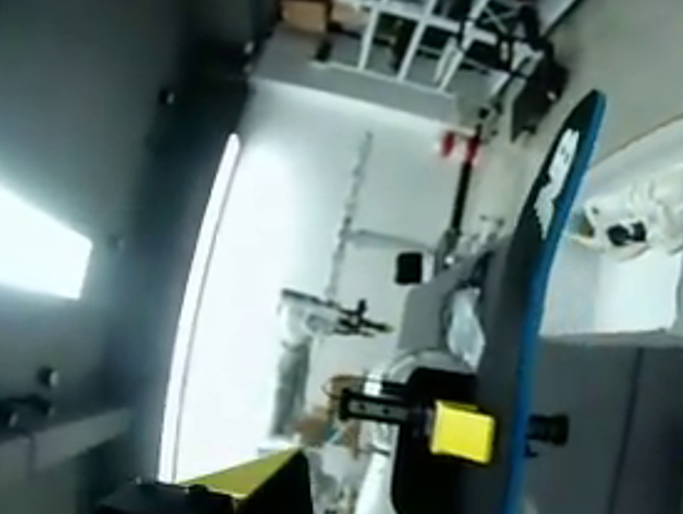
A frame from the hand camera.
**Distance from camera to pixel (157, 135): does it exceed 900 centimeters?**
no

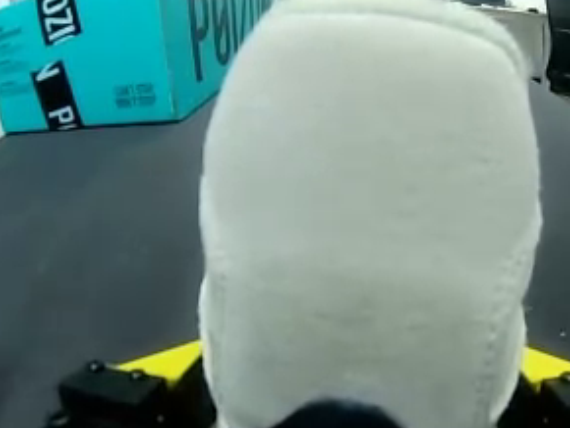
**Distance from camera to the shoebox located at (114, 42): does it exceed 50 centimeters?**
no

